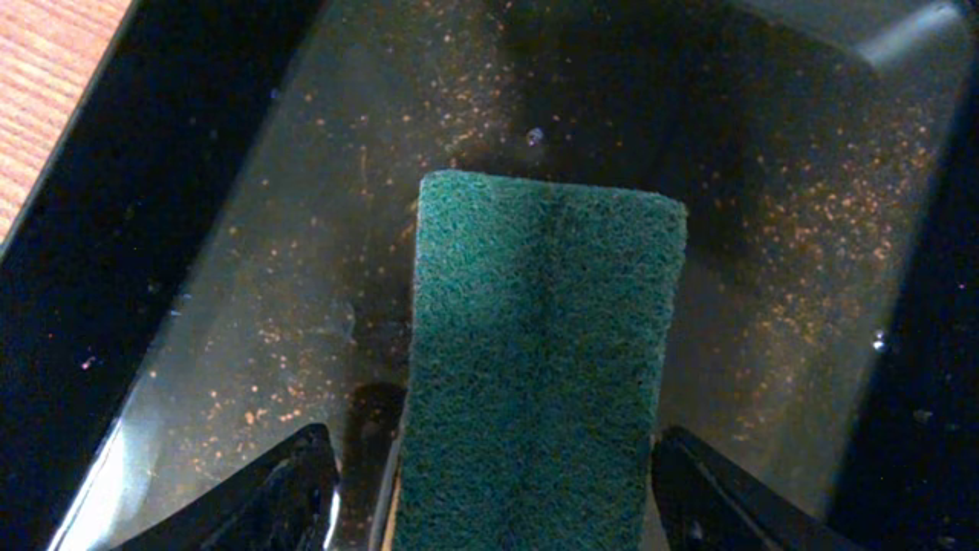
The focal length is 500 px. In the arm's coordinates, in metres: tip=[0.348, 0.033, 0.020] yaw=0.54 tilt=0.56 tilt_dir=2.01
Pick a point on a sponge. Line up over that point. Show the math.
Sponge: at (539, 337)
Spot straight below the gripper: (488, 452)
Offset right in the picture ≈ 0.009 m
Offset up in the picture ≈ 0.023 m
Picture right, in the arm's axes = (cos(yaw), sin(yaw)) = (cos(0.54), sin(0.54)) = (0.858, 0.514)
Picture up, in the arm's axes = (-sin(yaw), cos(yaw)) = (-0.514, 0.858)
Move = offset right · picture right + offset up · picture up = 0.009 · (0.858, 0.514) + 0.023 · (-0.514, 0.858) = (-0.004, 0.024) m
Goal = tip + move = (0.348, 0.033) + (-0.004, 0.024) = (0.344, 0.057) m
Length of the move = √((-0.004)² + 0.024²) = 0.024 m
Already lined up (within 0.02 m)? 0.024 ≥ 0.02, so no
